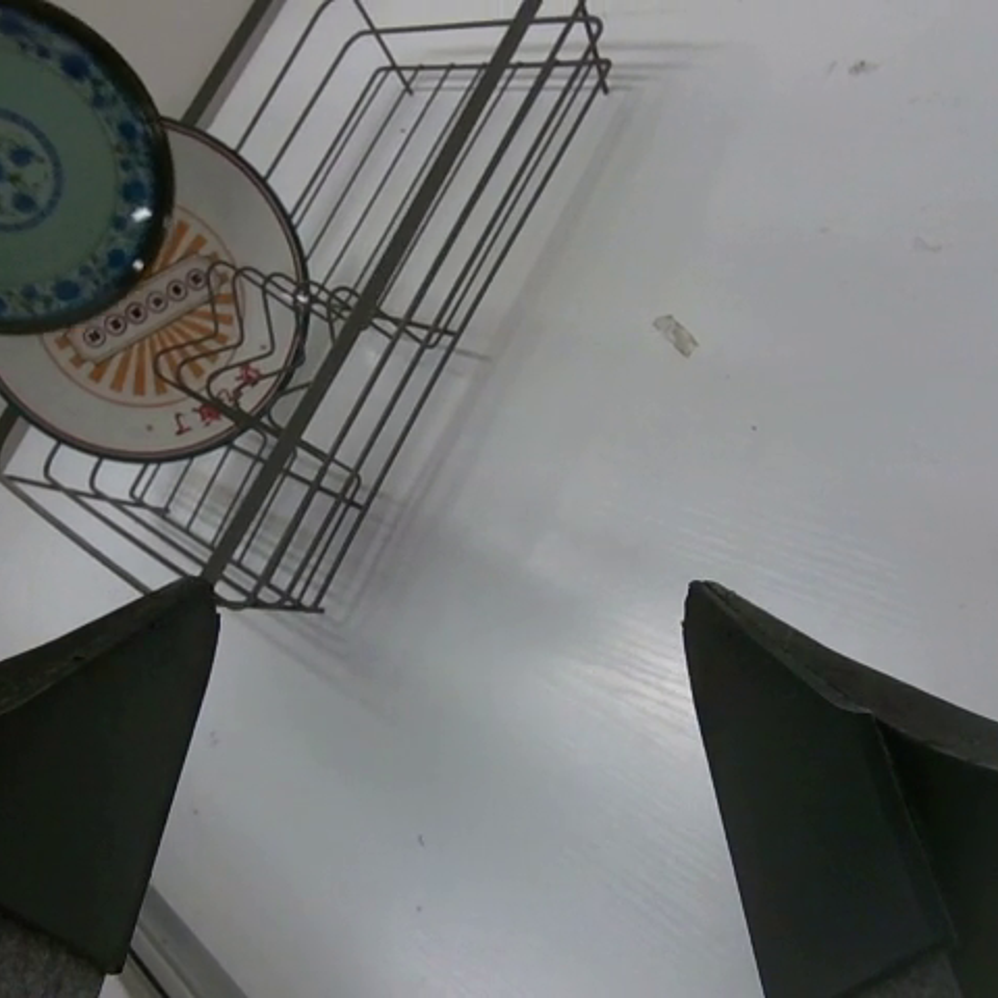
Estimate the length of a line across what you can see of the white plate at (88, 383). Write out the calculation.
True size ≈ 19.2 cm
Edges: (56, 437), (277, 199)
Apparent size = sqrt((277 - 56)^2 + (437 - 199)^2) = 325 px
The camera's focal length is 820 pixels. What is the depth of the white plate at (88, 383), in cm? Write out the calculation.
Distance from the camera = focal length * true size / apparent size = 820 * 19.2 / 325 = 48.4 cm
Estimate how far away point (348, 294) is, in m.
0.548
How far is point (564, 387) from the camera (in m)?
0.427
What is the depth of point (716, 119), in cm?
44.5
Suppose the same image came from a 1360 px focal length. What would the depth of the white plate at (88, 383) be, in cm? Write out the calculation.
Distance from the camera = focal length * true size / apparent size = 1360 * 19.2 / 325 = 80.3 cm
